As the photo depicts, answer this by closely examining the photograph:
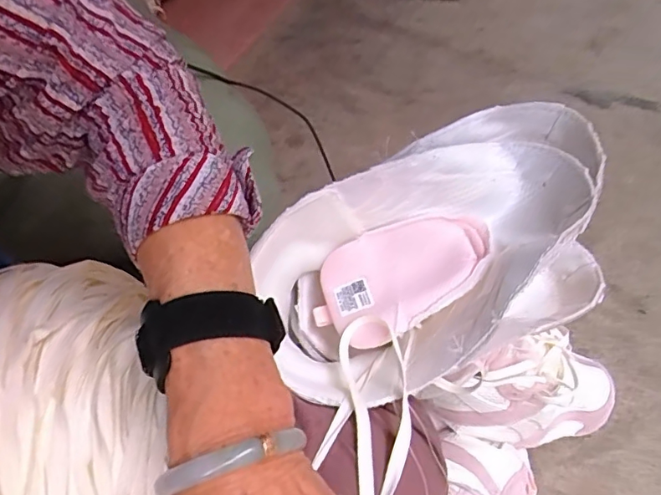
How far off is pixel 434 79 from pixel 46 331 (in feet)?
3.400

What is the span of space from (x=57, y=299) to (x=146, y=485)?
0.417 feet

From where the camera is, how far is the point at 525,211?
0.353 meters

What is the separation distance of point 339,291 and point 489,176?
5.36 inches

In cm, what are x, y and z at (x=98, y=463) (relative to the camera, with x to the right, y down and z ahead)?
(-12.2, 11.4, 27.0)

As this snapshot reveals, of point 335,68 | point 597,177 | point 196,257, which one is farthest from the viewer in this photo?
point 335,68

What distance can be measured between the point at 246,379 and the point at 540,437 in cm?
43.1

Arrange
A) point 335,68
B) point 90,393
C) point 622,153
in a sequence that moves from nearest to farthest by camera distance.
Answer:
point 90,393 → point 622,153 → point 335,68

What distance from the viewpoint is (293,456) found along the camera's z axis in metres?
0.221

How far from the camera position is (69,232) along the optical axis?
662 mm

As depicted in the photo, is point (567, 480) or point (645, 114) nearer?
point (567, 480)

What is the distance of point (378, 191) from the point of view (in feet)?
1.226

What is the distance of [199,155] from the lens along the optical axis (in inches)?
9.83

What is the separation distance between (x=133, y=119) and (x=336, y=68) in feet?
3.518

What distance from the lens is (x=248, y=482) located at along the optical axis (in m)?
0.202

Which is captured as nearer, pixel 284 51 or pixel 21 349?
pixel 21 349

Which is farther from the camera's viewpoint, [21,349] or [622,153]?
[622,153]

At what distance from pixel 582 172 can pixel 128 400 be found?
304 mm

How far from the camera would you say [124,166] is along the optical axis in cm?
24.6

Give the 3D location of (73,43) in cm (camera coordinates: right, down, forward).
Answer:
(-11.6, -9.2, 23.3)

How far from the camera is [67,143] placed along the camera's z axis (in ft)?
0.886

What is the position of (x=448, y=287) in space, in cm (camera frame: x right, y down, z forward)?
(8.0, 2.7, 34.8)

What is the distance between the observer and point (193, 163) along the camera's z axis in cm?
24.6
